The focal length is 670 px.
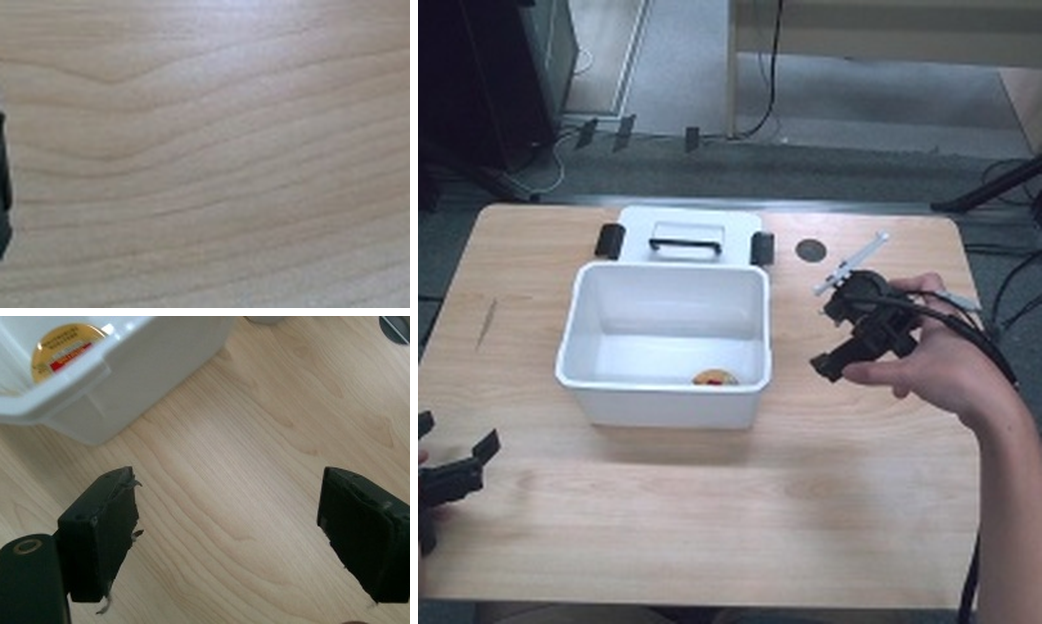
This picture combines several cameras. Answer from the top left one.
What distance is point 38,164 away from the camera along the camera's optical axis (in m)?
0.142

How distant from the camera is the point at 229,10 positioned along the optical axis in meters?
0.183

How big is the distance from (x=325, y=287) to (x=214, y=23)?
8.1cm

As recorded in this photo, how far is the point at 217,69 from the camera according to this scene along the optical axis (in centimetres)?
16.7

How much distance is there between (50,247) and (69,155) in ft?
0.074

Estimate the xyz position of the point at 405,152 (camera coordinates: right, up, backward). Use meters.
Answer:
(0.047, 0.000, -0.154)

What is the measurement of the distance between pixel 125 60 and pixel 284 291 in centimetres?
7.1

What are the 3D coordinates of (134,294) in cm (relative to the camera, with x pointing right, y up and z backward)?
(-1.2, -2.5, -12.5)

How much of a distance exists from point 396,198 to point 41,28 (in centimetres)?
9.6

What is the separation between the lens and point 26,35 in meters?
0.168

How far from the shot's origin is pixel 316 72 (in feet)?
0.556

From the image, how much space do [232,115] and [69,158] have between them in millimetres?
38

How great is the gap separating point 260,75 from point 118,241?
0.192 feet

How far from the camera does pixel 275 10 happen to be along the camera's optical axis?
0.185 metres

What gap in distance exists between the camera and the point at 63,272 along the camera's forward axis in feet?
0.417

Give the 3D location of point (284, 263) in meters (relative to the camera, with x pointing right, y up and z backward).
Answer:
(0.016, -0.021, -0.132)

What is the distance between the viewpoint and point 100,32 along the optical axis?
0.171 meters

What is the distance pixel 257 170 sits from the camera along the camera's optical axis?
146 millimetres
